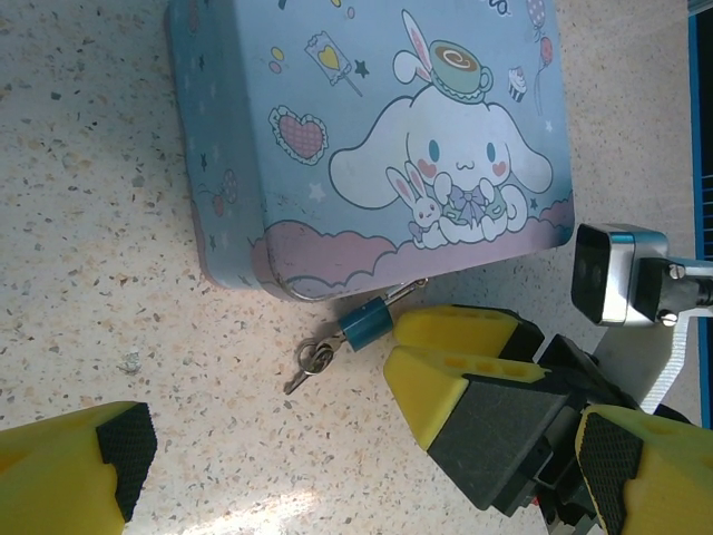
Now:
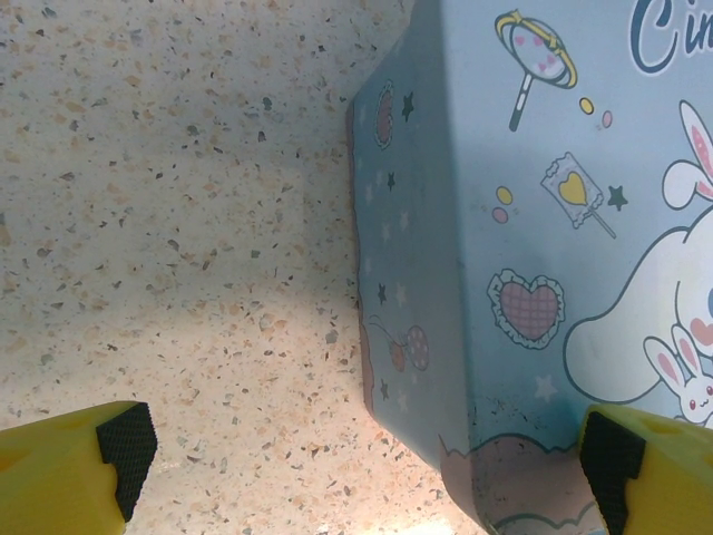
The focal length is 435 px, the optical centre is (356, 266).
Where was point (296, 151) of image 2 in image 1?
[100, 12]
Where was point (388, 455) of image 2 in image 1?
[195, 289]
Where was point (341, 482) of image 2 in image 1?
[150, 309]
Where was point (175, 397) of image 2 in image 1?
out of view
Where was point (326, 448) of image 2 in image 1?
[135, 279]
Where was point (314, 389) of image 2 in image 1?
[121, 226]
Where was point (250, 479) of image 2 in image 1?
[56, 302]
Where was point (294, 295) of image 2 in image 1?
[99, 140]
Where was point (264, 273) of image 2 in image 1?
[66, 115]
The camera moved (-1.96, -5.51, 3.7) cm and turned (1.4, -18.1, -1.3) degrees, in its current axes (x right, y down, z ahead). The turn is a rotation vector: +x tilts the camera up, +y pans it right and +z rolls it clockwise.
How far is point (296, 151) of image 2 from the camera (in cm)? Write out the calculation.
In image 1: (100, 12)
Lens distortion: small
With the camera's turn undone = (100, 12) rotated by (-1.4, 18.1, 1.3) degrees = (267, 51)
Shift in y = 51 - 151 = -100 px
Pixels from centre = 51 - 266 = -215 px
Depth = (focal length * move down - pixels from centre * move ahead) / shift = (435 * (-5.51) - (-215) * 3.7) / (-100) = (-2396.85 - (-795.5)) / (-100) = -1601.35 / (-100) = 16.0 cm
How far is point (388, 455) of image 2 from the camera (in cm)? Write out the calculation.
In image 1: (195, 289)
Lens distortion: small
With the camera's turn undone = (195, 289) rotated by (-1.4, 18.1, 1.3) degrees = (339, 296)
Shift in y = 296 - 455 = -159 px
Pixels from centre = 296 - 266 = 30 px
Depth = (focal length * move down - pixels from centre * move ahead) / shift = (435 * (-5.51) - 30 * 3.7) / (-159) = (-2396.85 - 111) / (-159) = -2507.85 / (-159) = 15.8 cm
